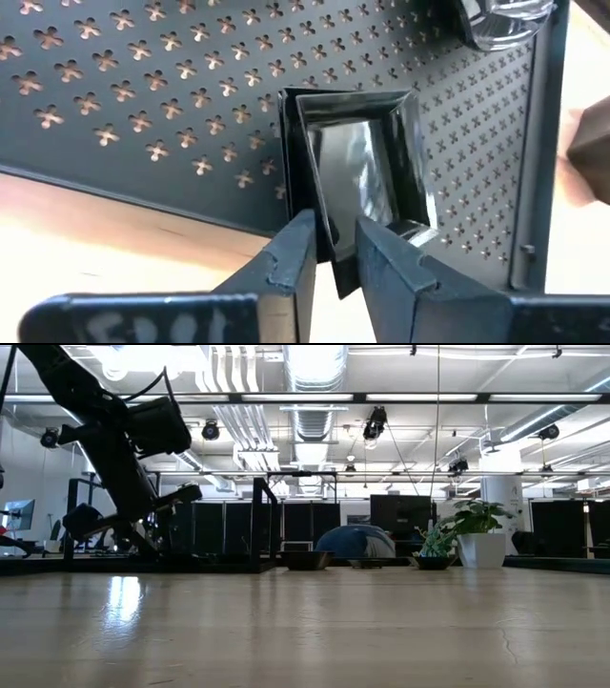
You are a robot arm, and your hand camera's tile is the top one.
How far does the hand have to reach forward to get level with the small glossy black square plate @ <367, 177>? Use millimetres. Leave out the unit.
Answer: 22
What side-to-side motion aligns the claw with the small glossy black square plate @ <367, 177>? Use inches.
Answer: 0.6 right
